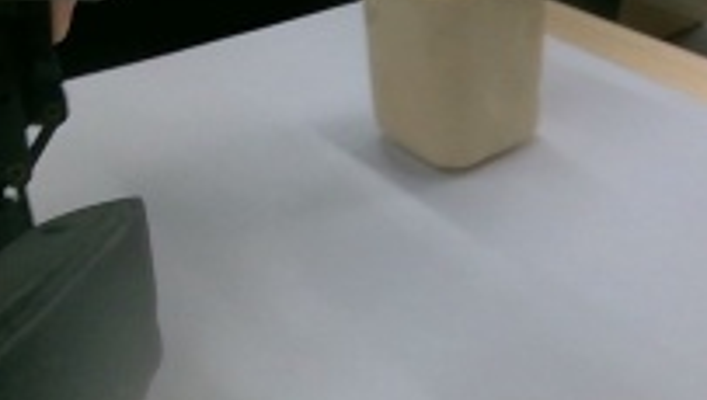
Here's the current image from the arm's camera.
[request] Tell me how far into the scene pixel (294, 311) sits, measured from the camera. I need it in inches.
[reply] Maybe 14.0 inches.
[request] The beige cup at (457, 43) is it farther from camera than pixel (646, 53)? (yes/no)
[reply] No
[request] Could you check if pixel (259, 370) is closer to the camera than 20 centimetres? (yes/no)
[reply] No
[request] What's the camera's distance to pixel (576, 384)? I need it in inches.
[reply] About 11.8 inches from the camera.
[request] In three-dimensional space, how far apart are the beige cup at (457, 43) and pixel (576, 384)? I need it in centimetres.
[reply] Looks like 18.1 centimetres.
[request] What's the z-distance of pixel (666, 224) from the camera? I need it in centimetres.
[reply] 37.6 centimetres.
